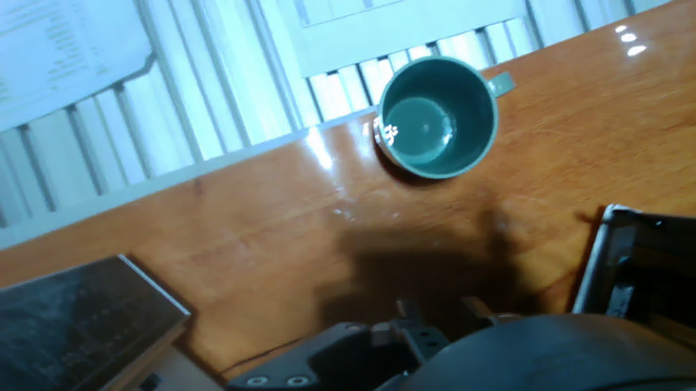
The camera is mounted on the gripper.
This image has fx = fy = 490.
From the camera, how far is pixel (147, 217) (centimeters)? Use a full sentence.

Pixel (147, 217) lies at roughly 43.3 cm from the camera.

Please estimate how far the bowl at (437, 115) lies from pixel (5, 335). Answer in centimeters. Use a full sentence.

The actual distance between the bowl at (437, 115) and pixel (5, 335) is close to 34.0 cm.

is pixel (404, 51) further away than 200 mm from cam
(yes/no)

Yes.

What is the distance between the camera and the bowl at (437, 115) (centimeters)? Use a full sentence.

Along the camera's viewing axis, the bowl at (437, 115) is 43.3 cm out.

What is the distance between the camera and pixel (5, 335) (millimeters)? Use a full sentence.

Measured from the camera, pixel (5, 335) is 239 mm away.

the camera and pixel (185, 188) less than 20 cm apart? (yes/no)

No.

